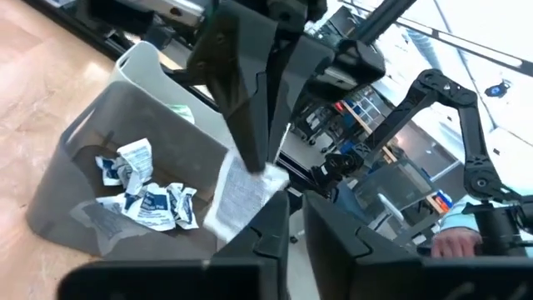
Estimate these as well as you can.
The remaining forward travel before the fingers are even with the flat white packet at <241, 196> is 3 centimeters.
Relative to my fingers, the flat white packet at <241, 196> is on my left.
